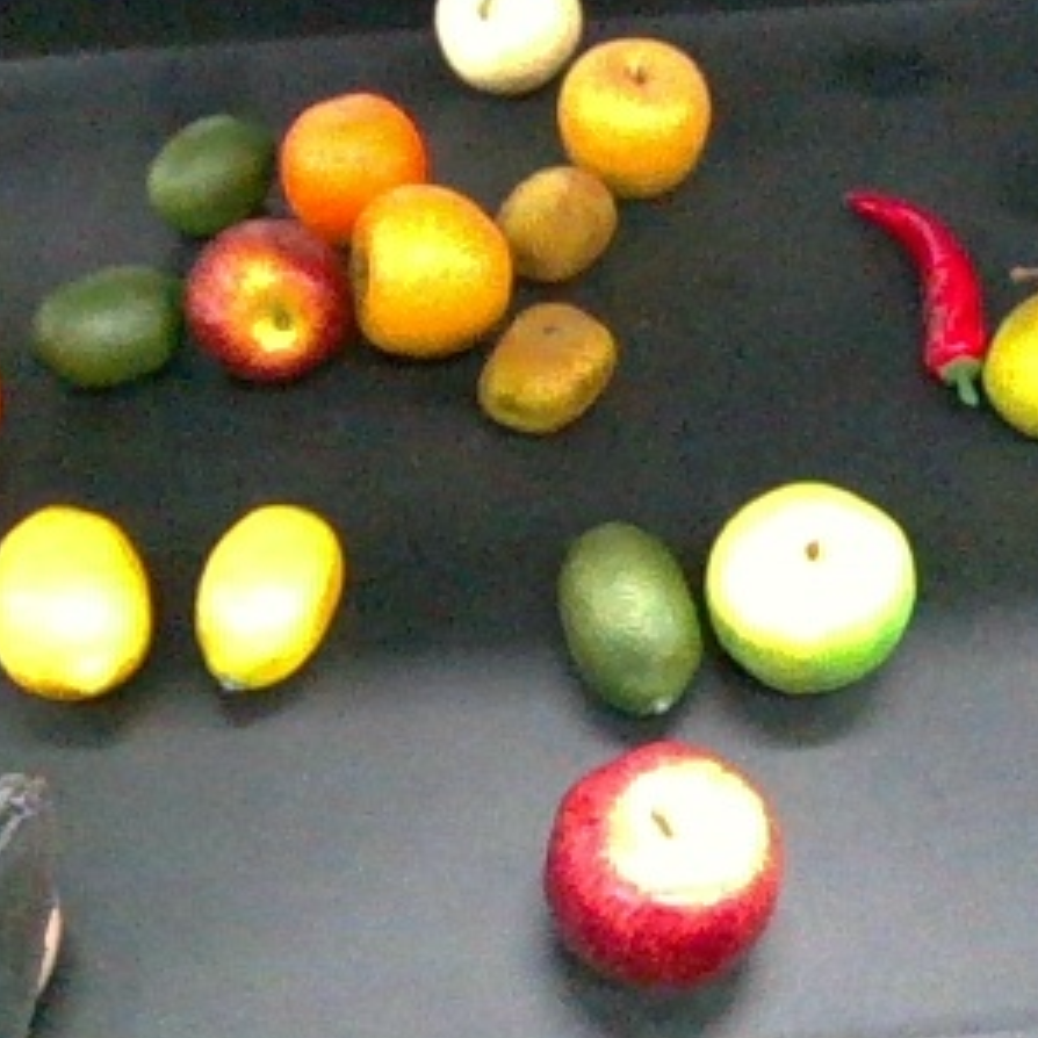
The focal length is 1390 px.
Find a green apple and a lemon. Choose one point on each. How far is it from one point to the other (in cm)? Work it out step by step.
Green apple: pixel (809, 572), depth ≈ 54.9 cm
Lemon: pixel (64, 583), depth ≈ 56.0 cm
Gap across the image ≈ 29.9 cm
Depth gap = 56.0 - 54.9 = 1.1 cm
Distance = √(gap across the image² + depth gap²) = √(29.9² + 1.1²) = 29.9 cm
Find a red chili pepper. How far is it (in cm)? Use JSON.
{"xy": [956, 339], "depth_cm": 69.6}
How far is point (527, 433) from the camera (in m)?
0.68
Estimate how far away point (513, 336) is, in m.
0.68
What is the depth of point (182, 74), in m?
0.92
